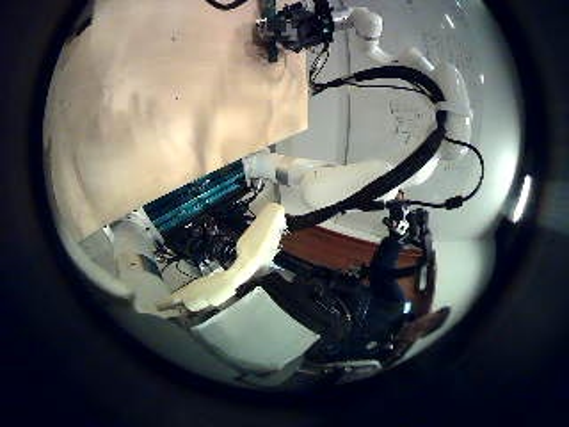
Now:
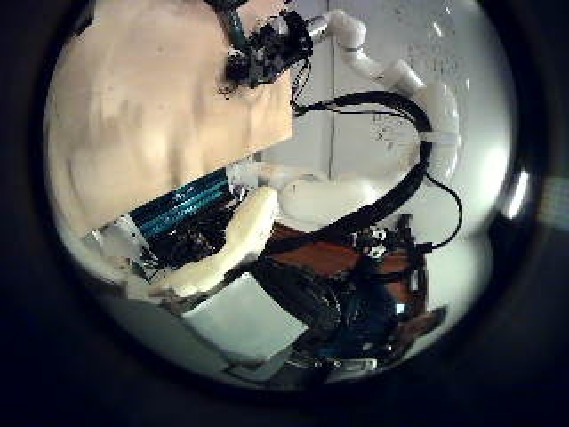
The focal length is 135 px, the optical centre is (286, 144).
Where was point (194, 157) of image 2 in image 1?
[212, 148]
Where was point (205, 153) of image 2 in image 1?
[223, 144]
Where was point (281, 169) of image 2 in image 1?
[299, 162]
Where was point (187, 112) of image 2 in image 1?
[204, 101]
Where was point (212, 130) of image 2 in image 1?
[230, 120]
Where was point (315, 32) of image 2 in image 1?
[337, 20]
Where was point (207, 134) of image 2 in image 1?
[225, 124]
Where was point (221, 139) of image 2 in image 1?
[239, 129]
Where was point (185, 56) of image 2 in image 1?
[201, 42]
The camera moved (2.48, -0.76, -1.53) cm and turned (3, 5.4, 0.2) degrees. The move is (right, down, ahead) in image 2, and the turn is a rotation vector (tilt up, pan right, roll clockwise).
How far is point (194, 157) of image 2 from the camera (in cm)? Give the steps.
In image 1: (212, 148)
Lens distortion: too large to triangulate
Depth by eye ~ 29.5 cm
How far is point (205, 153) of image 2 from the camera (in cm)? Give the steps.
In image 1: (223, 144)
Lens distortion: too large to triangulate
Depth by eye ~ 32.2 cm
